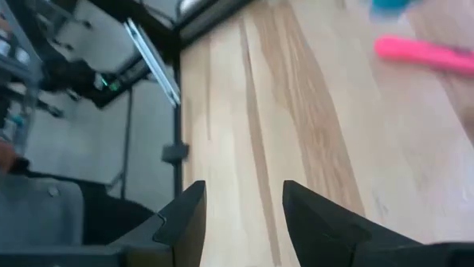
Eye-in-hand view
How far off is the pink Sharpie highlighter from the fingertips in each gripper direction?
6.8 inches right, 1.9 inches up, 5.0 inches forward

